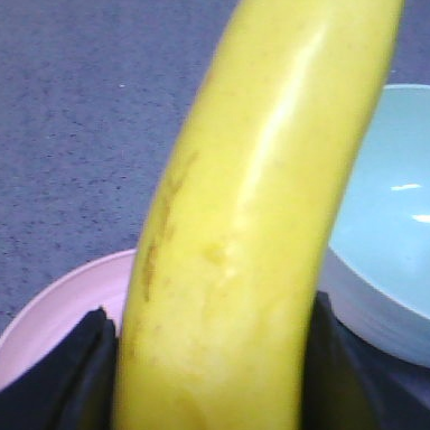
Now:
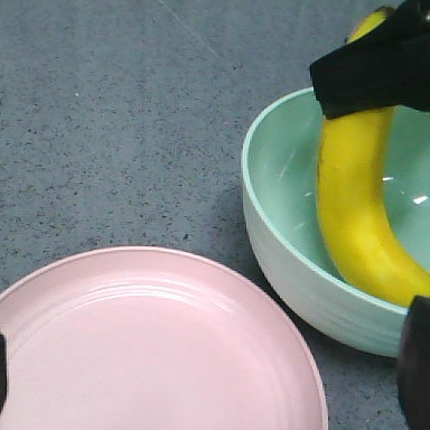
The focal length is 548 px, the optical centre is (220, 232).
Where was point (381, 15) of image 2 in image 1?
moved
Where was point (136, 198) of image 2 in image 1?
hidden
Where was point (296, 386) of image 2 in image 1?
hidden
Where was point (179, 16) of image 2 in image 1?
[226, 5]
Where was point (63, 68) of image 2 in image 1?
[108, 58]
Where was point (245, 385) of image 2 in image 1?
hidden
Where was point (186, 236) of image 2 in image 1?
hidden
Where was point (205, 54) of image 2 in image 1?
hidden
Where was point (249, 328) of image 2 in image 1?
hidden
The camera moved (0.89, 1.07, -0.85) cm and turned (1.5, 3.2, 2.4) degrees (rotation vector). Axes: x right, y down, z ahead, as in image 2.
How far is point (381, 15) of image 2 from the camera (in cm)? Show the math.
Same point in image 1: it moved, so can't triangulate
Estimated depth ≈ 28.2 cm
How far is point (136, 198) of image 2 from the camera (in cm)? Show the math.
Same point in image 1: hidden, so can't triangulate
Estimated depth ≈ 41.2 cm
